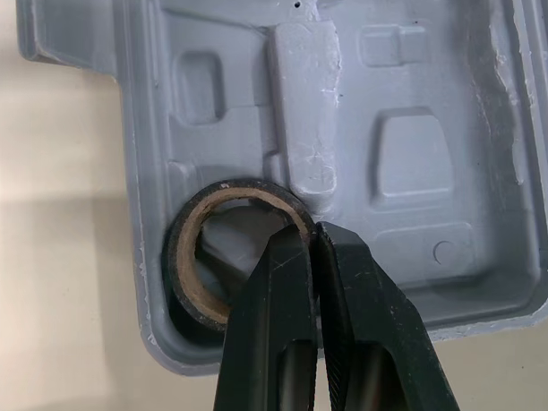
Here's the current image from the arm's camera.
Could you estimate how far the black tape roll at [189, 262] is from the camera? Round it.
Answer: 0.10 meters
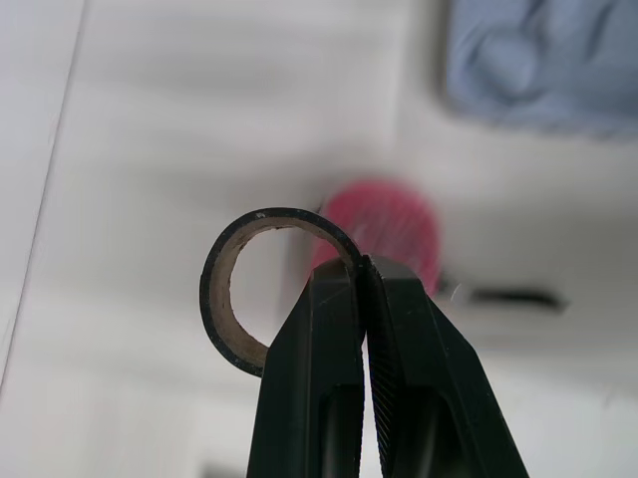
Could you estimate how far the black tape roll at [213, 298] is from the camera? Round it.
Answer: 0.09 meters
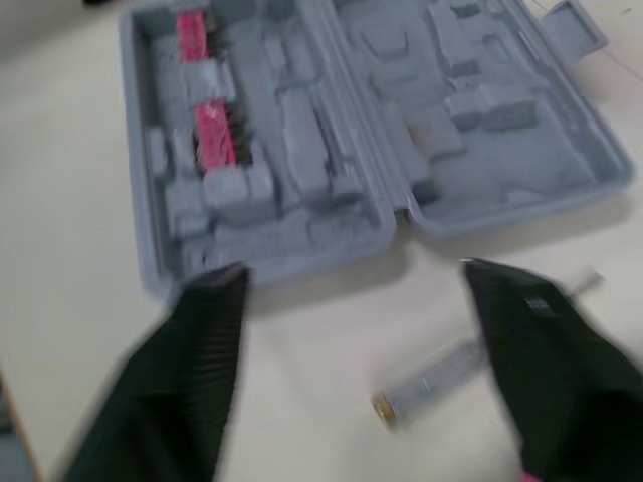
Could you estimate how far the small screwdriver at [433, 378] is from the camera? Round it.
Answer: 0.17 meters
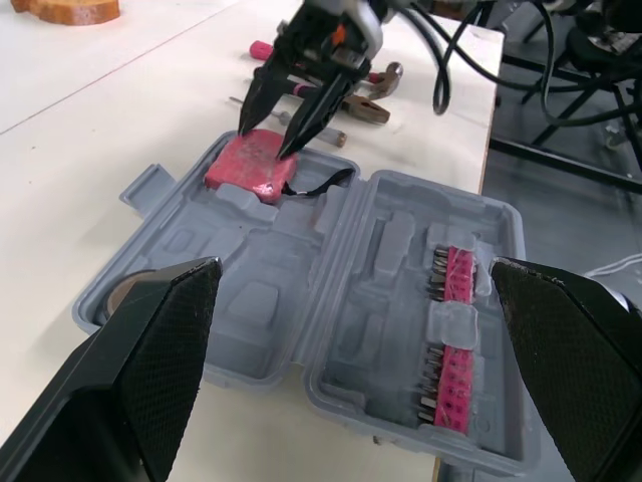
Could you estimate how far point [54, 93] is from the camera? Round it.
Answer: 0.39 meters
